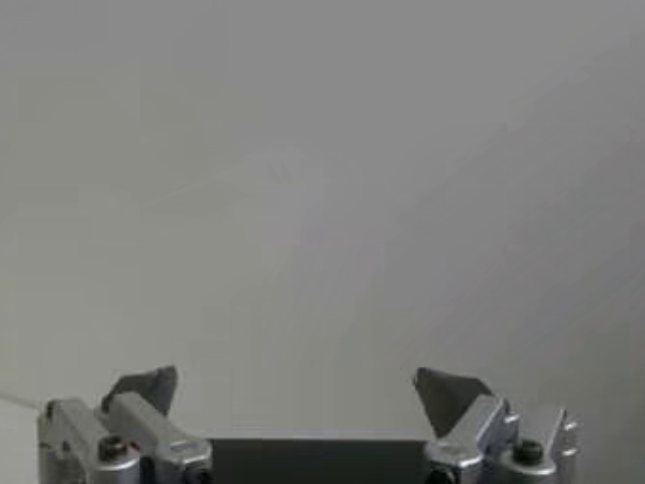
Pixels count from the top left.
<question>What is the Euclidean distance between pixel column 81, row 194 and pixel column 305, row 324, in millimeters? Format: JSON</question>
<answer>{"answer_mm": 246}</answer>
<question>What is the Euclidean distance between pixel column 96, row 460 and pixel column 205, row 406, in millimeters? Format: JSON</question>
<answer>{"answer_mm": 478}</answer>
<question>What is the Euclidean distance between pixel column 441, row 261 and pixel column 148, row 52, in millimeters? Format: JSON</question>
<answer>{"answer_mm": 332}</answer>
<question>Answer this for the image: pixel column 148, row 52 closer to the camera than pixel column 96, row 460? Format: JSON</question>
<answer>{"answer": false}</answer>
<question>At what distance from the camera does pixel column 402, row 351 appear, in millimeters? Format: JSON</question>
<answer>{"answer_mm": 600}</answer>
